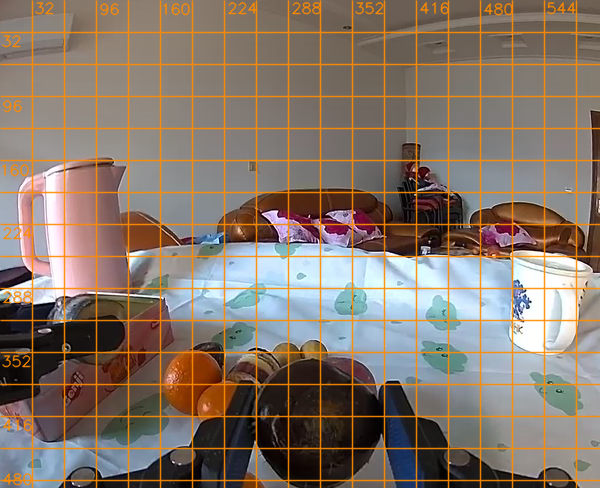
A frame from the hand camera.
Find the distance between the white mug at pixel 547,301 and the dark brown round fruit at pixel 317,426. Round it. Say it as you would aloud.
Thirty centimetres.

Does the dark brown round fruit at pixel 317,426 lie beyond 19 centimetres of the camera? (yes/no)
No.

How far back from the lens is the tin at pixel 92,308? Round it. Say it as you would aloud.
Sixteen centimetres.

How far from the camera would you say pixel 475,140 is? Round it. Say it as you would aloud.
Three hundred ninety-three centimetres.

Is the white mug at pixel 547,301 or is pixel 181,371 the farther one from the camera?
The white mug at pixel 547,301.

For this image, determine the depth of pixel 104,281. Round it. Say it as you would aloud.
Forty-seven centimetres.

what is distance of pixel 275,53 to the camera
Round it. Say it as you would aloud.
Three hundred nineteen centimetres.

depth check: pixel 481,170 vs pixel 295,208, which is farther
Pixel 481,170.

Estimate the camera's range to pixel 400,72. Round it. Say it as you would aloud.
Four hundred fifty-three centimetres.

